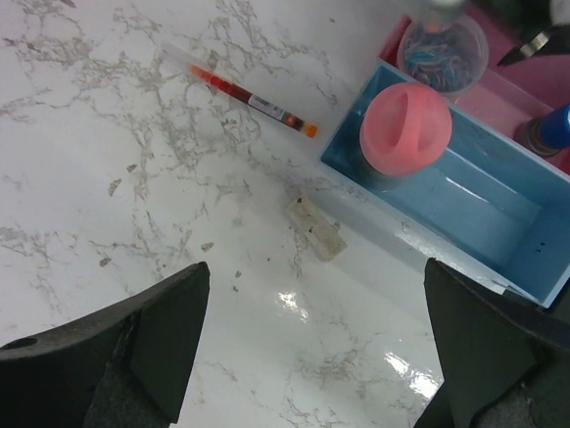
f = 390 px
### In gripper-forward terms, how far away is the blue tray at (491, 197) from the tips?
Approx. 12.7 cm

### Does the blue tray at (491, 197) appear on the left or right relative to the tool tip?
Right

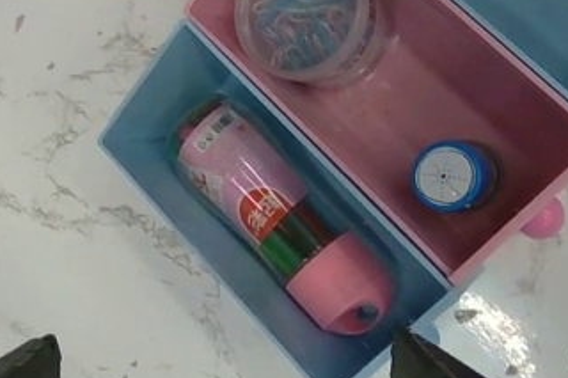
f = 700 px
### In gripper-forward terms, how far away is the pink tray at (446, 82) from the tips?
Approx. 19.3 cm

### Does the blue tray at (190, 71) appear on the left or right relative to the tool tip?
Left

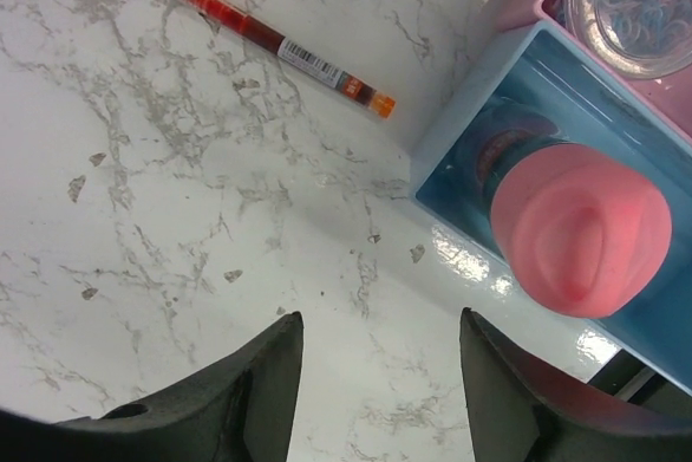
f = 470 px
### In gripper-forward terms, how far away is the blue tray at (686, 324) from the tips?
Approx. 4.5 cm

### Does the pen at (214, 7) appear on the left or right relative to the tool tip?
Left

